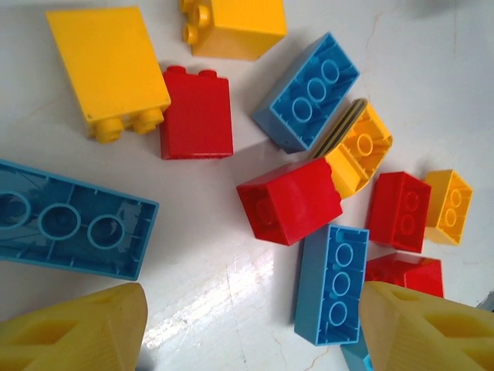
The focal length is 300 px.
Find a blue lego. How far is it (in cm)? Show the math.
Position in the image: (332, 285)
Edges: (324, 345), (335, 225)
Size in the image = √((335 - 324)² + (345 - 225)²) = 121 px
Physical size ≈ 6.3 cm
Distance = focal length · physical size / size in the image = 300 · 6.3 / 121 = 15.6 cm
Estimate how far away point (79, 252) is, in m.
0.114
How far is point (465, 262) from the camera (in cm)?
26.6
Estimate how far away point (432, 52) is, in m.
0.256
